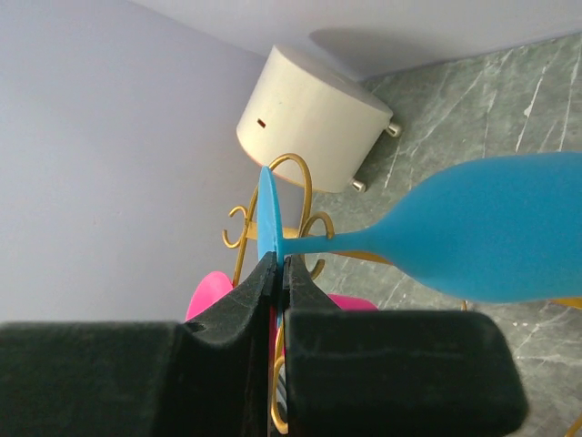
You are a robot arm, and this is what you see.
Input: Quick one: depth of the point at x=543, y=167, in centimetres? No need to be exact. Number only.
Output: 17
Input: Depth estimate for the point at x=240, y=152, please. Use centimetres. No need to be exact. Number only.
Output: 85
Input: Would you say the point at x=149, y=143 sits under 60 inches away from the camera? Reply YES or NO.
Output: YES
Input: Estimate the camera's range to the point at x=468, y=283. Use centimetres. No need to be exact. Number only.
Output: 17
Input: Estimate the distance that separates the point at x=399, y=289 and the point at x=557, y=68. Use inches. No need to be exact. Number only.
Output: 14
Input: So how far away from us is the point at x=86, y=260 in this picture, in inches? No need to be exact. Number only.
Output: 30
